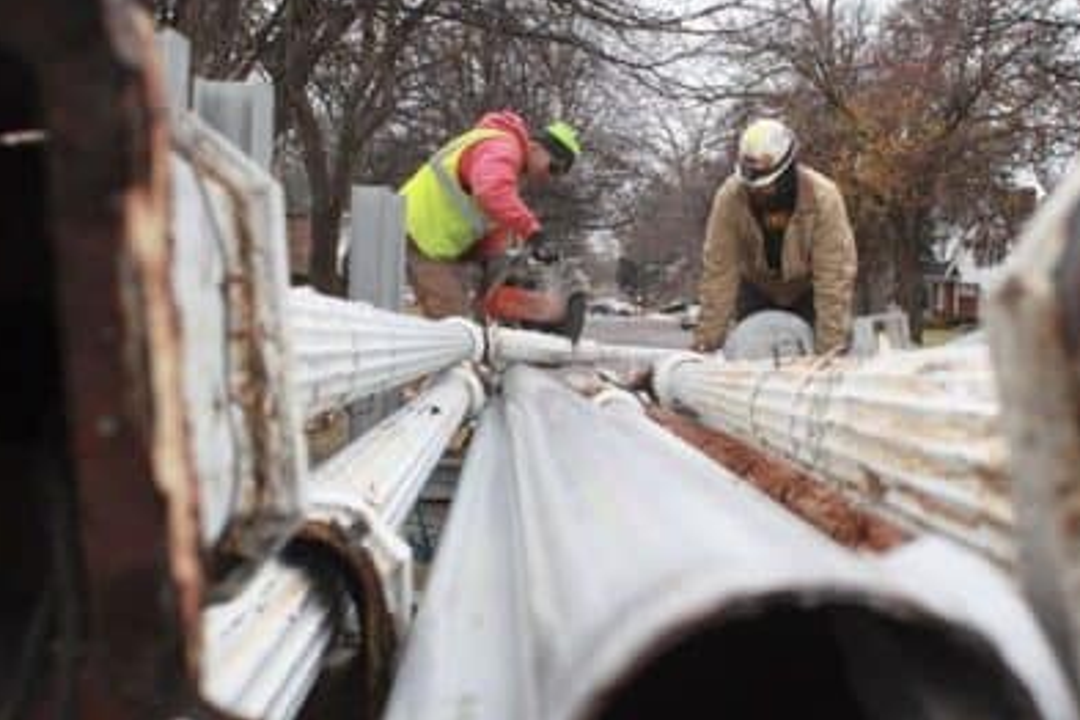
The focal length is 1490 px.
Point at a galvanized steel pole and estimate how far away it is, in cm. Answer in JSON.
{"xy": [872, 430], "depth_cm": 203.4}
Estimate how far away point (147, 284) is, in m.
1.249
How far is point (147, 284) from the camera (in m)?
1.249
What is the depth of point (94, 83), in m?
1.246
